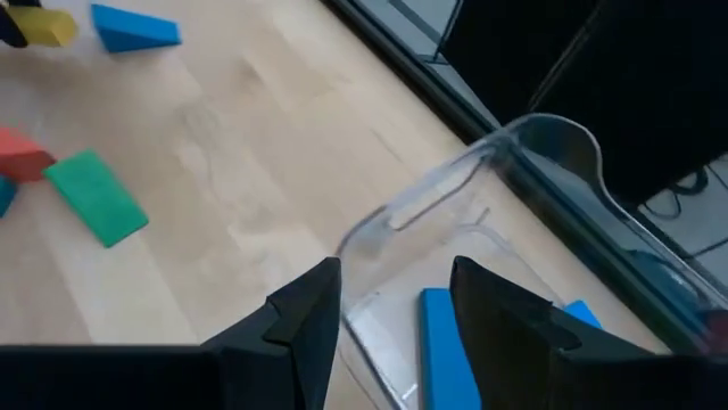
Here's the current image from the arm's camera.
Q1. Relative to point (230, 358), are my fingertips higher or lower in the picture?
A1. higher

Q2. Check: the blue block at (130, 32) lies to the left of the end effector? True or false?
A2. true

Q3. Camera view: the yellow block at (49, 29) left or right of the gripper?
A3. left

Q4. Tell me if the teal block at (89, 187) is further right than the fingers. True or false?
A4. false

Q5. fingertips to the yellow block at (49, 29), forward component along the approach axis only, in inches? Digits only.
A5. 8

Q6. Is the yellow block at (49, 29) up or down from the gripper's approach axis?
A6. up

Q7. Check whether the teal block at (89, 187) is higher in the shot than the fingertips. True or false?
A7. true

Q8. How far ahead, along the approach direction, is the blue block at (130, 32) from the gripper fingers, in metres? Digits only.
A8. 0.24

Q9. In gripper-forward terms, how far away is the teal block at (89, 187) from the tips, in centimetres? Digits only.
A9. 13

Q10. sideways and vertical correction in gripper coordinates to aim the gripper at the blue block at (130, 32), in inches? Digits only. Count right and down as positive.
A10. [-8, -3]

